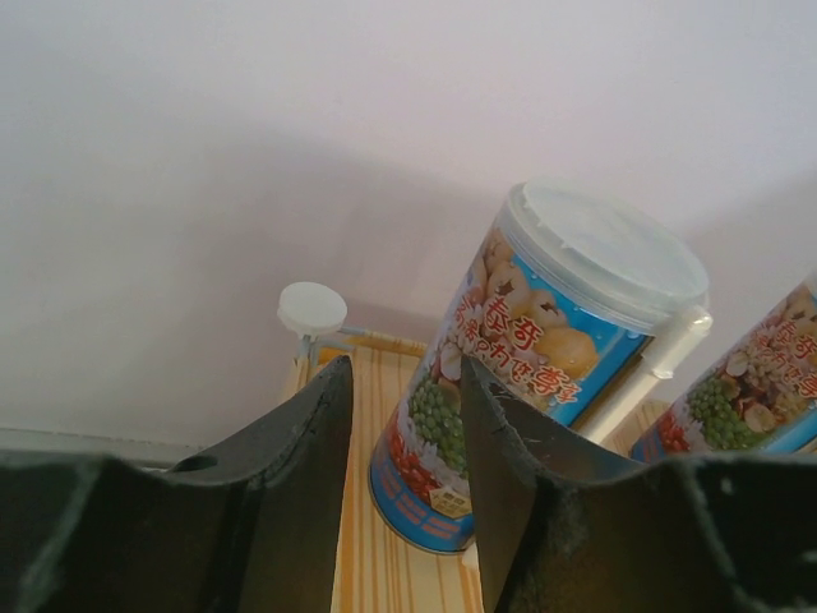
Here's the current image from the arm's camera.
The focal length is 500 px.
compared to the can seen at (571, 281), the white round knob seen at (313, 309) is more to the left in this shot.
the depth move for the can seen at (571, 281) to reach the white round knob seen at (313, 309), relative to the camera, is farther
